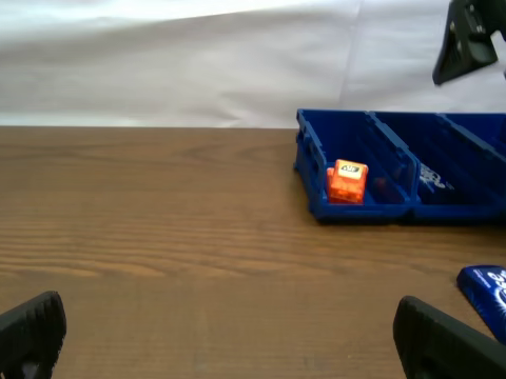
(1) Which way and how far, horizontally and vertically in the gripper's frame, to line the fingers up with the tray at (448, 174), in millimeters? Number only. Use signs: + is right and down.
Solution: [267, 101]
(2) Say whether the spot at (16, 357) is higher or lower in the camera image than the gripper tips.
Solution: lower
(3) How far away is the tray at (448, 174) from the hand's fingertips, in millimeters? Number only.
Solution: 448
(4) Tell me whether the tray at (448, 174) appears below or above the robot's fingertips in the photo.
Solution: above
